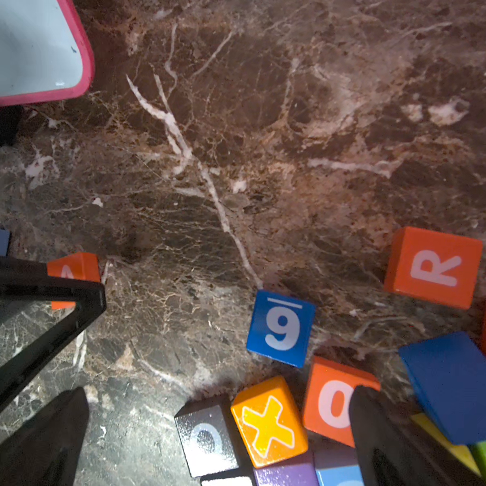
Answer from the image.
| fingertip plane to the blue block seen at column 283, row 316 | 1.8 inches |
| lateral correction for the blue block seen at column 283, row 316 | right |
